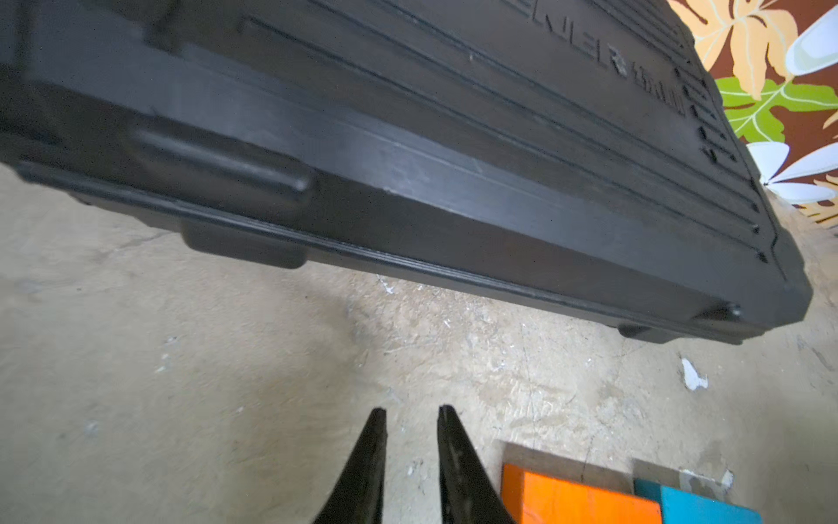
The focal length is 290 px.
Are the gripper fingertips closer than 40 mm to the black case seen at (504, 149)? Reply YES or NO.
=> NO
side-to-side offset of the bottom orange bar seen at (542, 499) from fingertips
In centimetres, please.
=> Something like 5.4 cm to the right.
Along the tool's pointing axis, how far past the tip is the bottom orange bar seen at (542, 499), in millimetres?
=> The bottom orange bar seen at (542, 499): 7 mm.
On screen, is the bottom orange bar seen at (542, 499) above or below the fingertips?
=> The bottom orange bar seen at (542, 499) appears below the fingertips in the frame.
